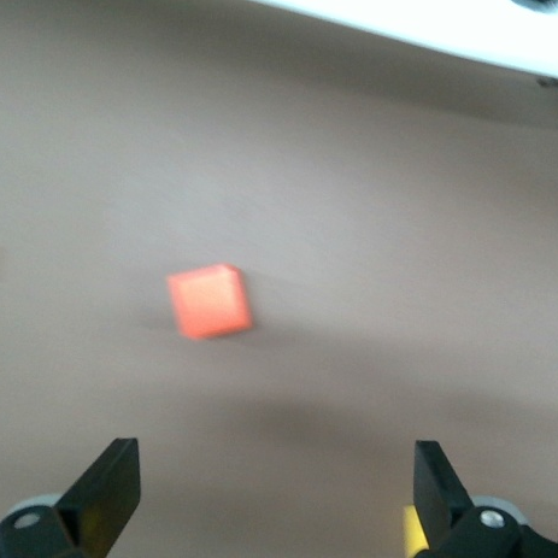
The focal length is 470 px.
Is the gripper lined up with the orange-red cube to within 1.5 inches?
No.

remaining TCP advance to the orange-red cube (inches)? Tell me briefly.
8.2 inches or so.

